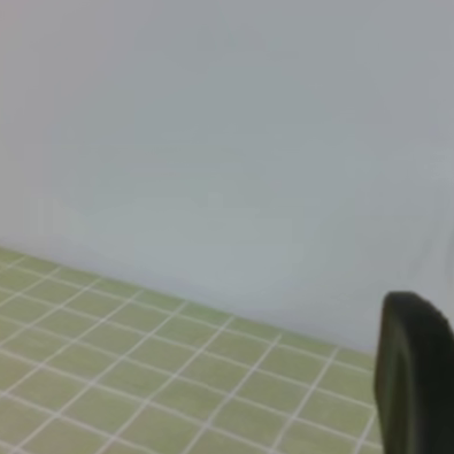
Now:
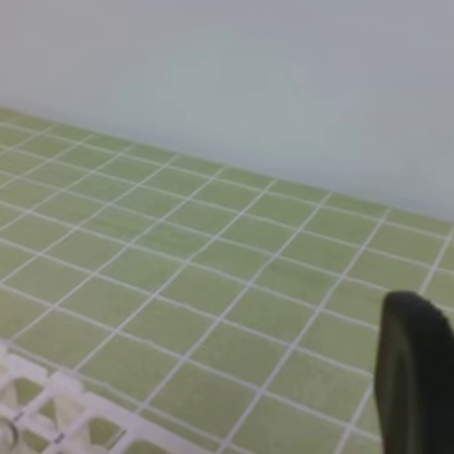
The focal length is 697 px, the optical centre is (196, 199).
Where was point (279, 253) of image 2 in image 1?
[233, 394]
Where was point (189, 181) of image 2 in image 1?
[150, 317]
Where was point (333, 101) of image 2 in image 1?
[284, 247]
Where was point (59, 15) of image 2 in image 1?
[34, 158]
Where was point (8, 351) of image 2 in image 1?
out of view
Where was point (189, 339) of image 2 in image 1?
out of view
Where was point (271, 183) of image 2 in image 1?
[228, 321]
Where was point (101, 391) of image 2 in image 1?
out of view
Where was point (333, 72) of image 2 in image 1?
[284, 222]
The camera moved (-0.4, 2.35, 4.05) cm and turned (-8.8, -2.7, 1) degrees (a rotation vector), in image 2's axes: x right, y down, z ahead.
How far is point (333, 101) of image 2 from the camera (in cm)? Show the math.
In image 1: (284, 247)
Lens distortion: small
Corrected for the turn = (284, 247) rotated by (8.8, 2.7, -1) degrees = (318, 138)
Disparity in y = 138 - 101 = 37 px
Pixels from centre = 138 - 199 = -61 px
Depth = (focal length * move down - pixels from centre * move ahead) / disparity = (697 * 2.35 - (-61) * 4.05) / 37 = (1637.95 - (-247.05)) / 37 = 1885 / 37 = 50.9 cm
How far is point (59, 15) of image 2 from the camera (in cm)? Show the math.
In image 1: (34, 158)
Lens distortion: small
Corrected for the turn = (34, 158) rotated by (8.8, 2.7, -1) degrees = (64, 52)
Disparity in y = 52 - 15 = 37 px
Pixels from centre = 52 - 199 = -147 px
Depth = (focal length * move down - pixels from centre * move ahead) / disparity = (697 * 2.35 - (-147) * 4.05) / 37 = (1637.95 - (-595.35)) / 37 = 2233.3 / 37 = 60.4 cm
